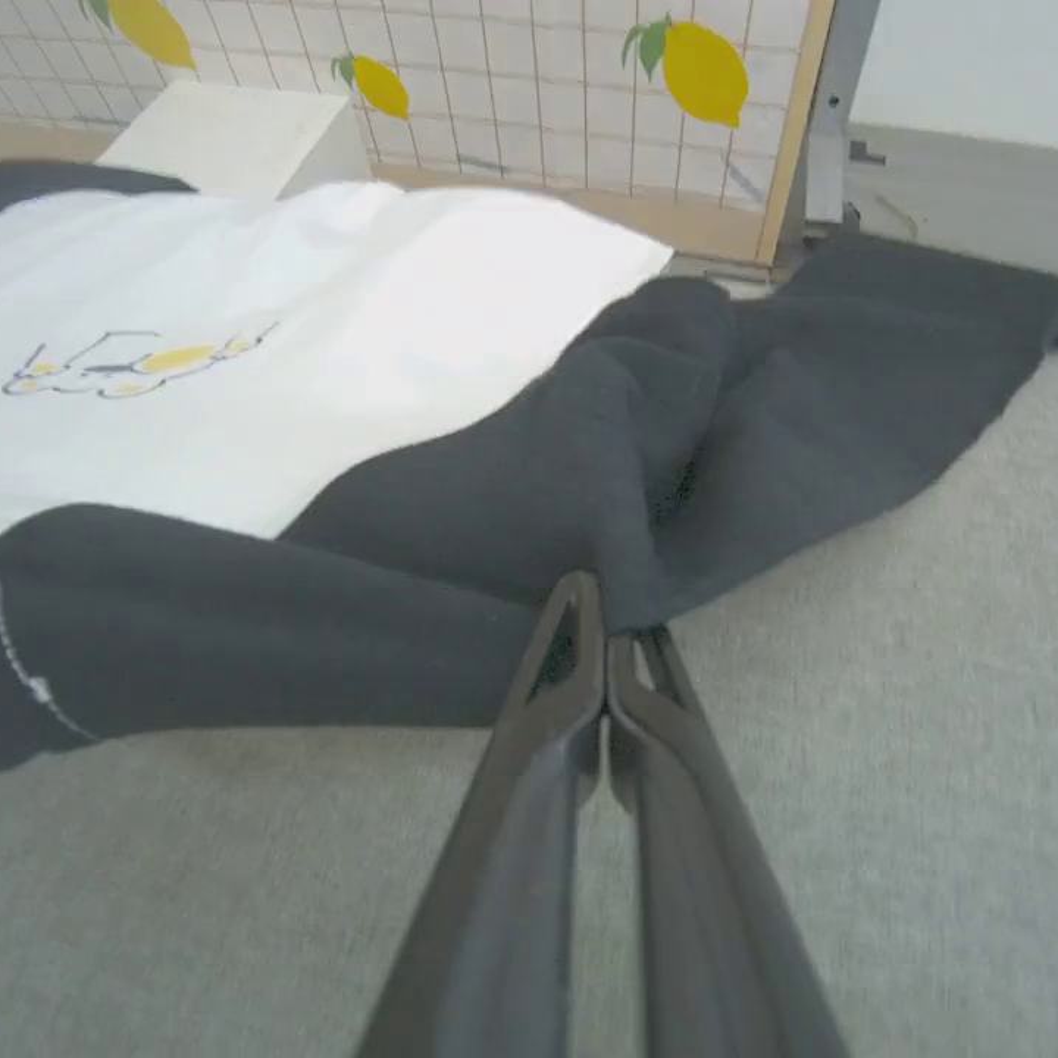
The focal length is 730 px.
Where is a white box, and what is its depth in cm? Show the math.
Location: (241, 138)
Opposite edges: (127, 127), (365, 155)
Apparent span = √((365 − 127)² + (155 − 127)²) = 240 px
Physical span ≈ 25.3 cm
Depth = focal length × physical span ÷ apparent span = 730 × 25.3 ÷ 240 = 77.0 cm
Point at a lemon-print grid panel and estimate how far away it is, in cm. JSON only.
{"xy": [460, 87], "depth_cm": 73.7}
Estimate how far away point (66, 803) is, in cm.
18.9
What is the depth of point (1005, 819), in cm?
18.3
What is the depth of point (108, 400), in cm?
26.2
